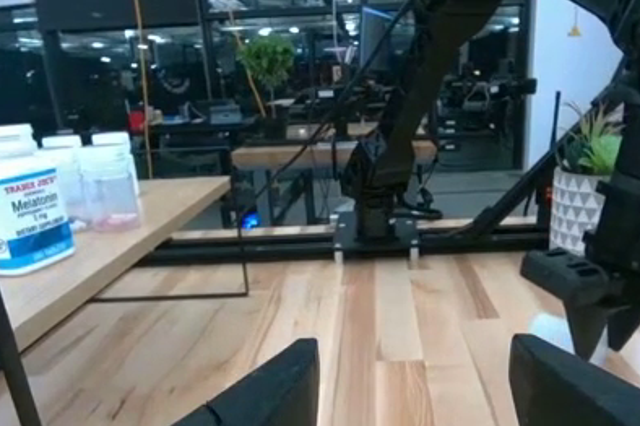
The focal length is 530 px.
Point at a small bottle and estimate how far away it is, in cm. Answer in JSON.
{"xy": [111, 199], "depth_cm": 39.9}
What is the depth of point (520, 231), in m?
0.772
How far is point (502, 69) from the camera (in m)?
3.588
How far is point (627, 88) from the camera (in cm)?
36.2
